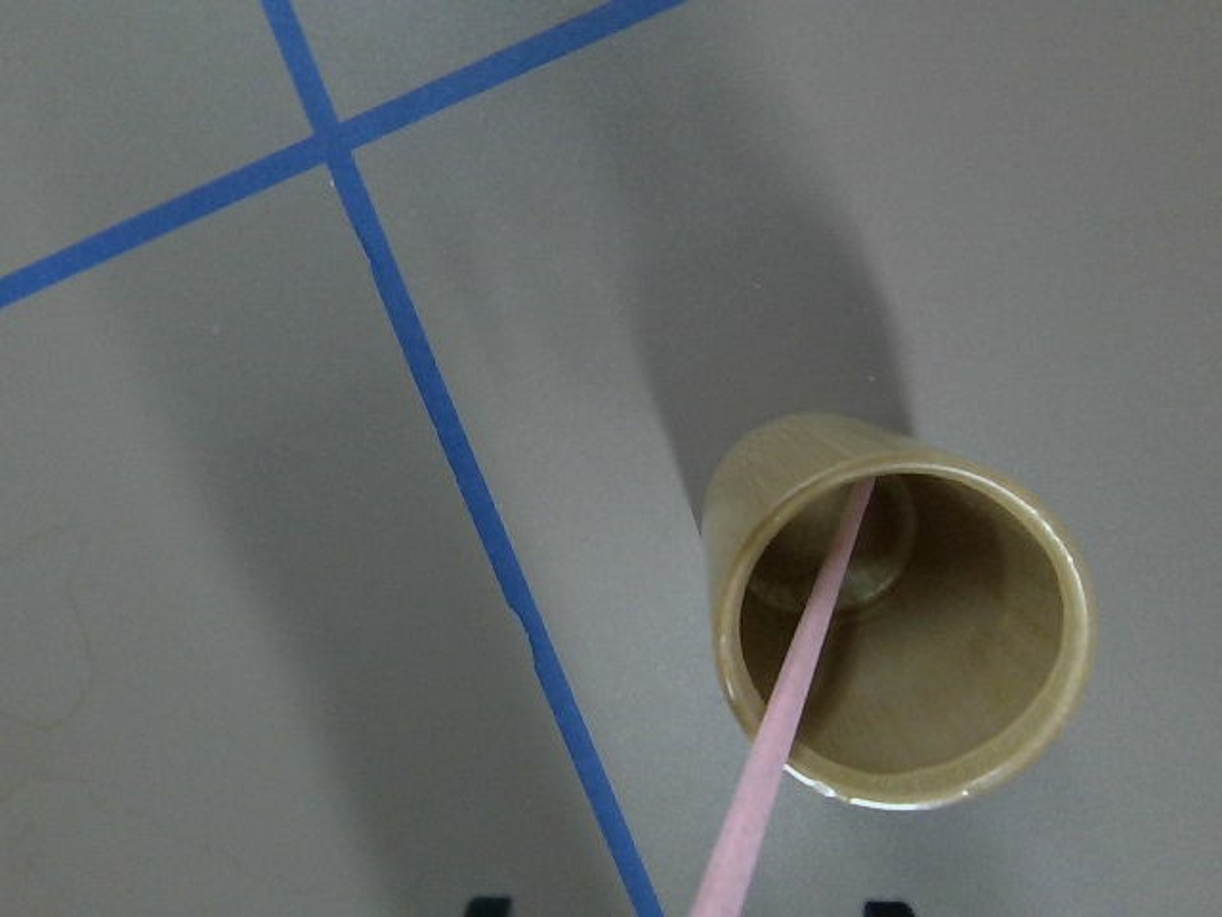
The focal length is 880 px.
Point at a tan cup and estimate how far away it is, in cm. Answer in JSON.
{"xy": [961, 639], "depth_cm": 24.3}
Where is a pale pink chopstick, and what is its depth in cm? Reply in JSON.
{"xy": [732, 864], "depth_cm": 16.0}
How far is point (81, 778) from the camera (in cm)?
35.8
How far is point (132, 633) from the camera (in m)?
0.35
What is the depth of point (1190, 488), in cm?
31.0
